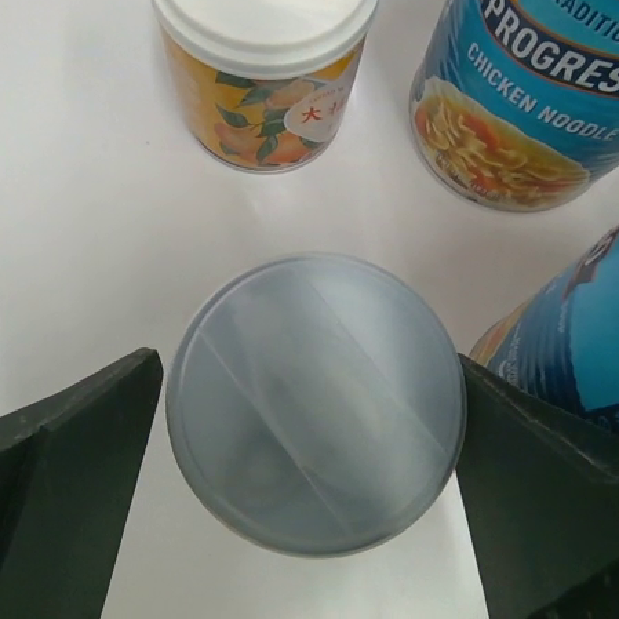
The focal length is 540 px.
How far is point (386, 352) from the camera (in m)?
0.12
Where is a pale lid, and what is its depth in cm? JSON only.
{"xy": [262, 18], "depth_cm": 14.2}
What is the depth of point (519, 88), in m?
0.15
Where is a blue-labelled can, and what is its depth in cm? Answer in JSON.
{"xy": [561, 61], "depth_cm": 13.0}
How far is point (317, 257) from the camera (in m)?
0.12
